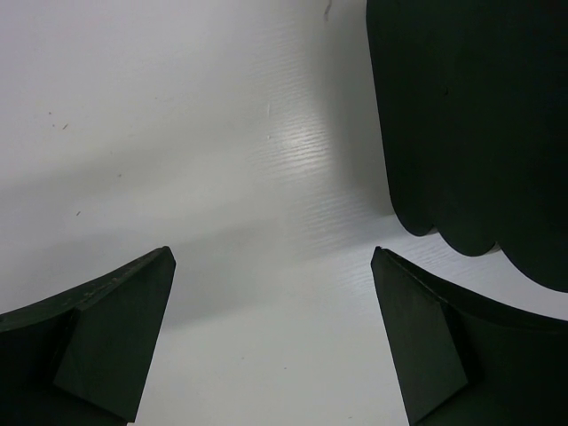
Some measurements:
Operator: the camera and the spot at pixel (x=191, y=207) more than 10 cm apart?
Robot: yes
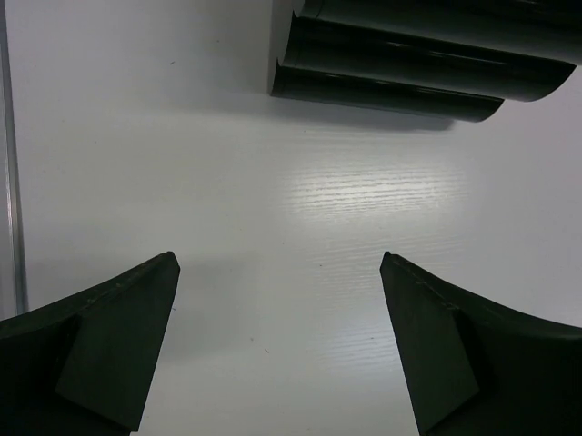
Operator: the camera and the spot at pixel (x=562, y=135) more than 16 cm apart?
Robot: yes
